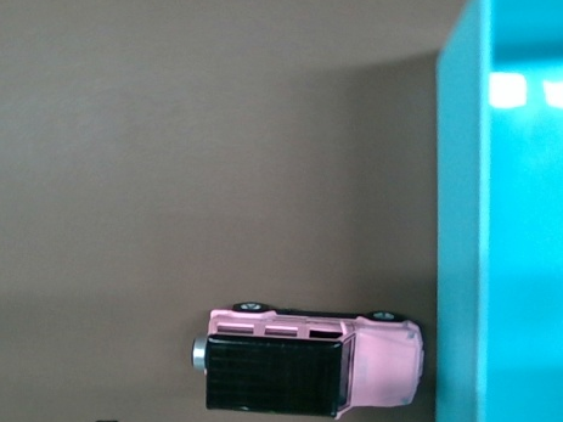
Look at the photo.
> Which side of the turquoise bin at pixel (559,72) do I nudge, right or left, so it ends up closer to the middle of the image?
Right.
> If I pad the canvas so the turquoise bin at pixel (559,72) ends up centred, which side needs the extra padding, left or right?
Right.
